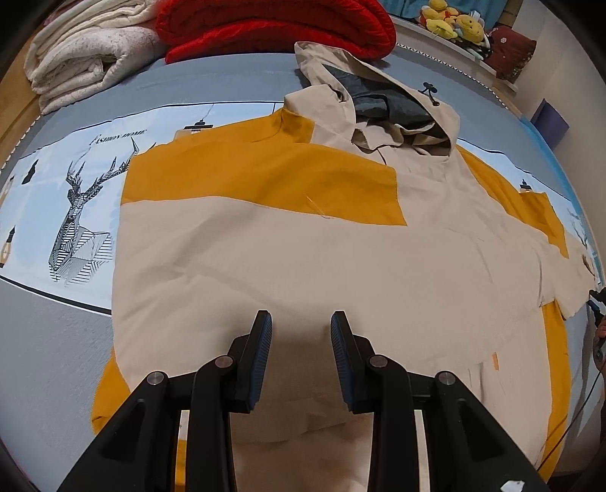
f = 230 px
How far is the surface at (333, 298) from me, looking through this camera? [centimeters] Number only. 16.4
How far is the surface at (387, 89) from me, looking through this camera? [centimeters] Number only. 24.4
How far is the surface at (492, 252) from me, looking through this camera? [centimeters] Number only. 20.6
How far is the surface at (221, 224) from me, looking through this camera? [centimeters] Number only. 15.7
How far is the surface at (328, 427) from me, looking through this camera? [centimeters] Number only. 12.6
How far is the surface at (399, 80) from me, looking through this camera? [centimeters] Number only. 39.5
